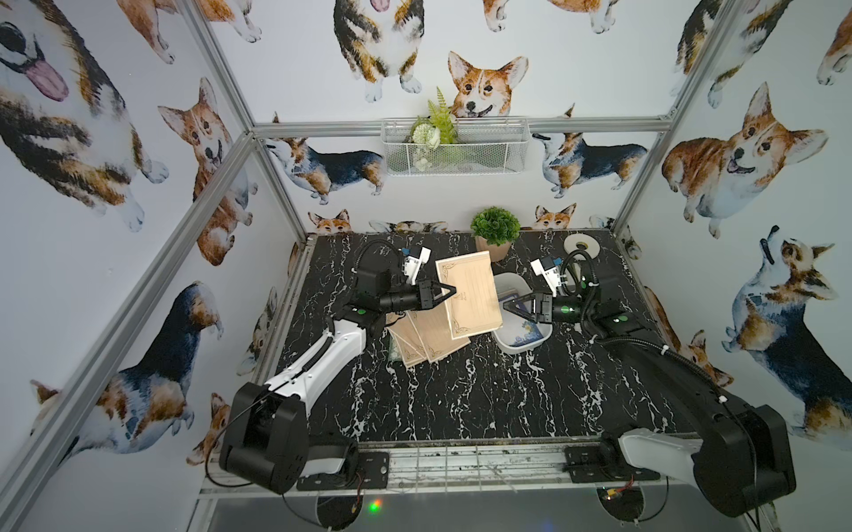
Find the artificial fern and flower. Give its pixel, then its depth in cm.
(429, 132), 83.1 cm
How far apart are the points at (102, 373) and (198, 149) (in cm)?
49.6
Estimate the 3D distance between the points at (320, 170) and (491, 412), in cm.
87.7
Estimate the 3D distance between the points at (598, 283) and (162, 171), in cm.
87.0
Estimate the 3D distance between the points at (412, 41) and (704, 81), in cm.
73.7
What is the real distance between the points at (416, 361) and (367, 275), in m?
0.391
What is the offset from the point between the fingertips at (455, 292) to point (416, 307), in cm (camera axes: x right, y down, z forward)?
-8.5, 2.7, -5.6
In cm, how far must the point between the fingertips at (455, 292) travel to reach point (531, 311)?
18.0
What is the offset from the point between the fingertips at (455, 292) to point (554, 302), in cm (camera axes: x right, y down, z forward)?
20.6, 1.4, -7.4
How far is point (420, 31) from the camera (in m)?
0.784
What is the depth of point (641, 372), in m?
0.547
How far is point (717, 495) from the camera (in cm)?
43.4
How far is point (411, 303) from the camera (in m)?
0.700
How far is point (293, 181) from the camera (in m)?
1.087
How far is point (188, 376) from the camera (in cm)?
69.9
